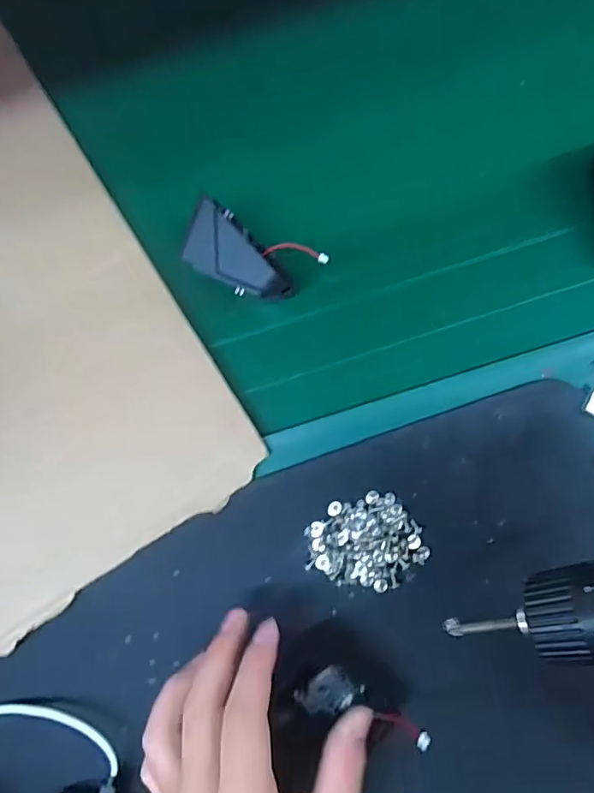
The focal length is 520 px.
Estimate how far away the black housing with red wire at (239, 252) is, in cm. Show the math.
Endpoints: (199, 202), (328, 264)
True size ≈ 8.2 cm
Size in pixels = √((328 − 199)² + (264 − 202)²) = 143 px
Distance from the camera = focal length × true size / size in pixels = 520 × 8.2 / 143 = 29.8 cm
